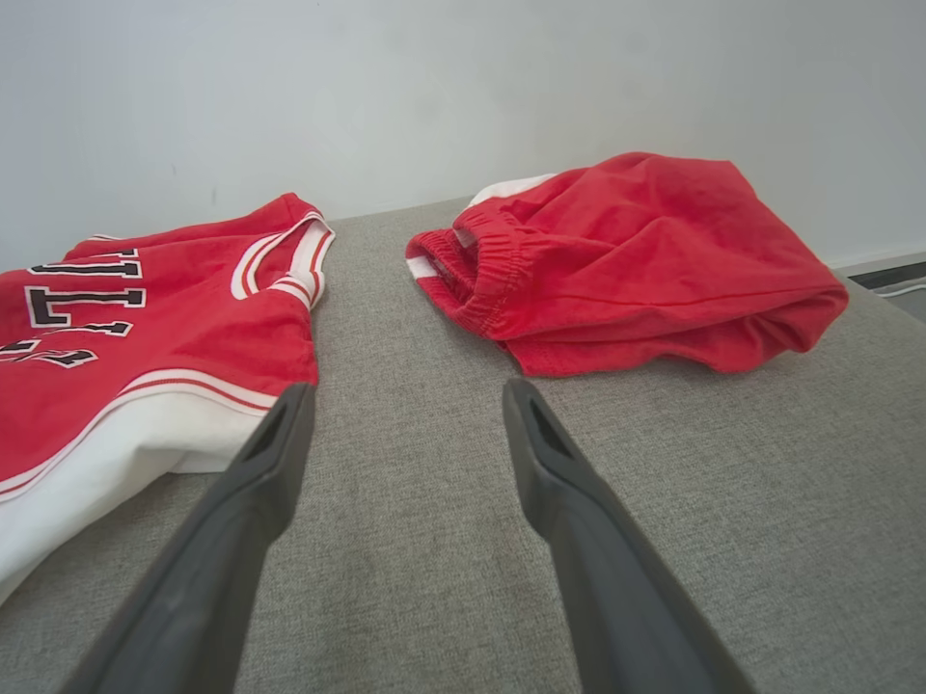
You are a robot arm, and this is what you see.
In real life, the garment seen at (615, 263) is about 7.4 in long.
